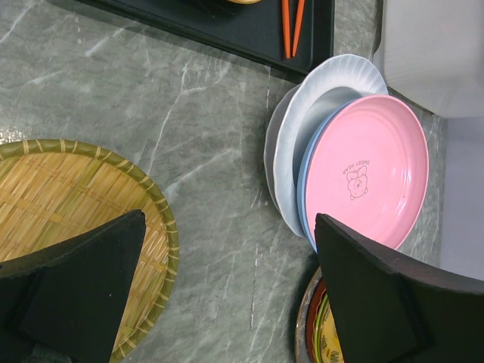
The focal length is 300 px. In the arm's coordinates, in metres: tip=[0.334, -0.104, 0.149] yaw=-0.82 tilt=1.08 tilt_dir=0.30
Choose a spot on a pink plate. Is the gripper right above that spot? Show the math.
Pink plate: pixel (367, 179)
Spot straight below the gripper: (144, 208)
Offset right in the image: about 0.252 m
Offset up in the image: about 0.031 m
Image right, in the arm's axes = (cos(yaw), sin(yaw)) = (cos(-0.82), sin(-0.82)) = (0.682, -0.731)
Image up, in the arm's axes = (-sin(yaw), cos(yaw)) = (0.731, 0.682)
Move = offset right * image right + offset up * image up = 0.252 * (0.682, -0.731) + 0.031 * (0.731, 0.682) = (0.195, -0.163) m
Goal = tip + move = (0.334, -0.104) + (0.195, -0.163) = (0.529, -0.267) m
Length of the move = sqrt(0.195^2 + (-0.163)^2) = 0.254 m
Lined up (within 0.02 m)? 0.254 >= 0.02, so no
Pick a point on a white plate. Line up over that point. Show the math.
White plate: pixel (349, 77)
Spot straight below the gripper: (144, 208)
Offset right in the image: about 0.190 m
Offset up in the image: about 0.136 m
Image right, in the arm's axes = (cos(yaw), sin(yaw)) = (cos(-0.82), sin(-0.82)) = (0.682, -0.731)
Image up, in the arm's axes = (-sin(yaw), cos(yaw)) = (0.731, 0.682)
Move = offset right * image right + offset up * image up = 0.190 * (0.682, -0.731) + 0.136 * (0.731, 0.682) = (0.229, -0.046) m
Goal = tip + move = (0.334, -0.104) + (0.229, -0.046) = (0.563, -0.150) m
Length of the move = sqrt(0.229^2 + (-0.046)^2) = 0.234 m
Lined up to begin with (within 0.02 m)? 0.234 >= 0.02, so no
